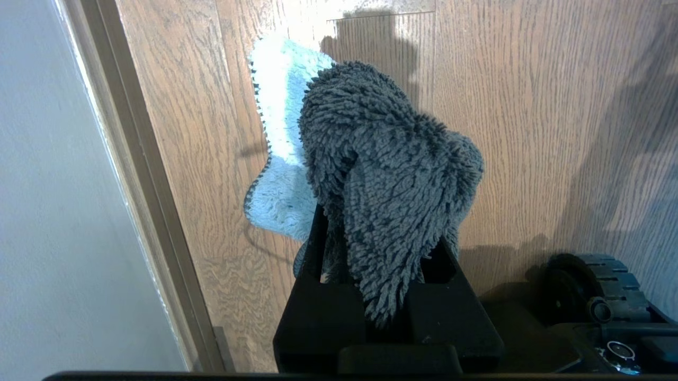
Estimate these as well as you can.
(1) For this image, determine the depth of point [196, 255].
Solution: 0.595 m
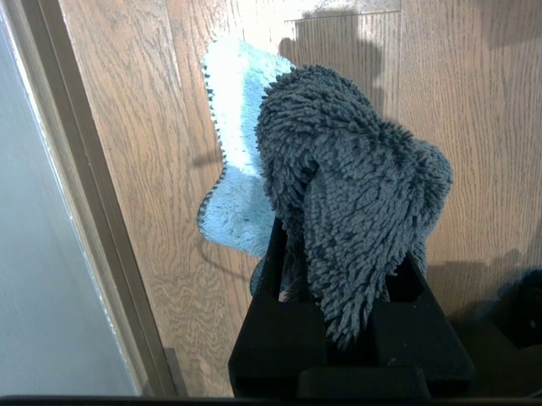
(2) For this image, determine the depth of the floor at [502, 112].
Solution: 0.445 m
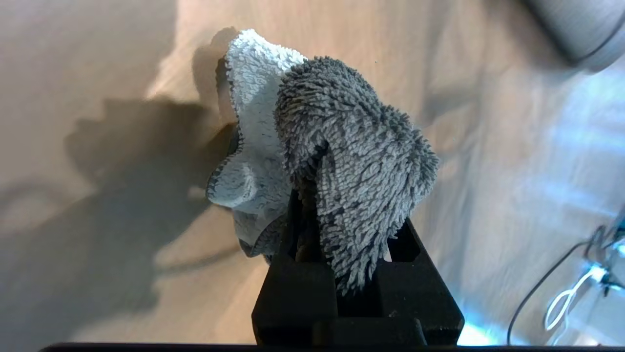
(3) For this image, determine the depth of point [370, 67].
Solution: 0.246 m
